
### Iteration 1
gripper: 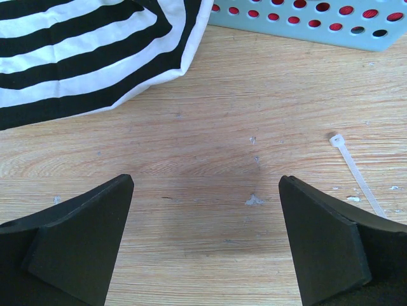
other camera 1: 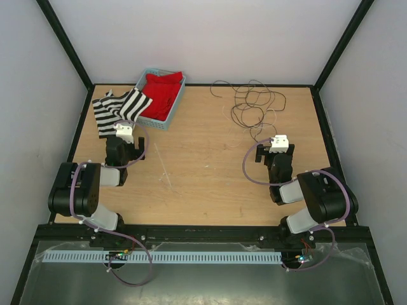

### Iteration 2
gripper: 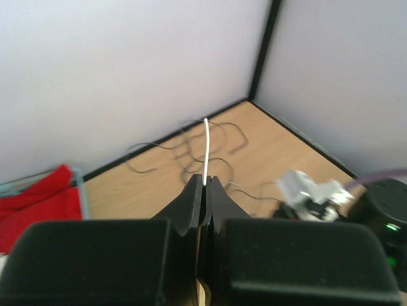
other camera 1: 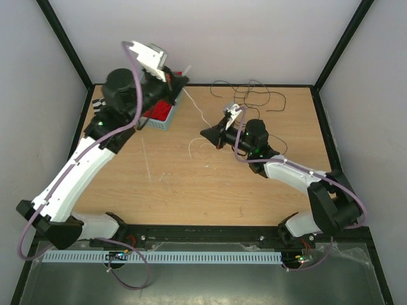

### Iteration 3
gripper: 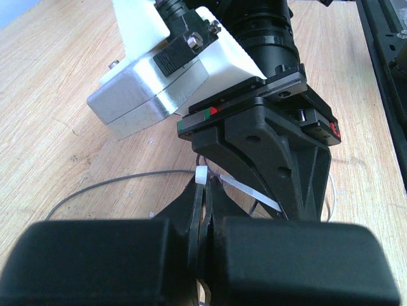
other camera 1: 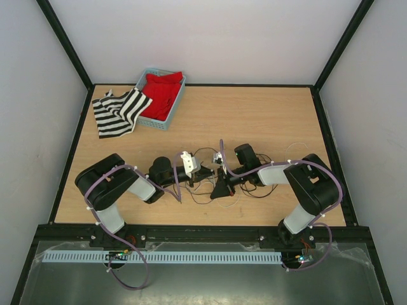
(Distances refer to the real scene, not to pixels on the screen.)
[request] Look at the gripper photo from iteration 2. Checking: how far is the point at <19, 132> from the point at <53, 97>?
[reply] Roughly 0.102 m
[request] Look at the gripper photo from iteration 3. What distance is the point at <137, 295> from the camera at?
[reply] Roughly 0.029 m
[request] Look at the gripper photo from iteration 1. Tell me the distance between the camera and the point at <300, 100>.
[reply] Roughly 0.187 m
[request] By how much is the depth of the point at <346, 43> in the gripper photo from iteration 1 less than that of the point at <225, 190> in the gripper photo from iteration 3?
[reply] 0.065 m
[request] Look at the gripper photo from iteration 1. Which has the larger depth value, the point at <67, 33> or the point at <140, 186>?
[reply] The point at <67, 33>
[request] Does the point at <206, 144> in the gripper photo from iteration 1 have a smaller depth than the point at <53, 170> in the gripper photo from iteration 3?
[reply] Yep
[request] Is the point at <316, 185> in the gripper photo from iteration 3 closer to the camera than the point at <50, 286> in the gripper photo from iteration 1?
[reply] Nope
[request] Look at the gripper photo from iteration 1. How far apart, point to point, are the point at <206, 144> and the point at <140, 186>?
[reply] Roughly 0.057 m
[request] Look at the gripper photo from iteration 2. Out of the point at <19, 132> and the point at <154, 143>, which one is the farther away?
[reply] The point at <154, 143>
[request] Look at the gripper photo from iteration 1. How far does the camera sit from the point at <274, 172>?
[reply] Roughly 0.175 m
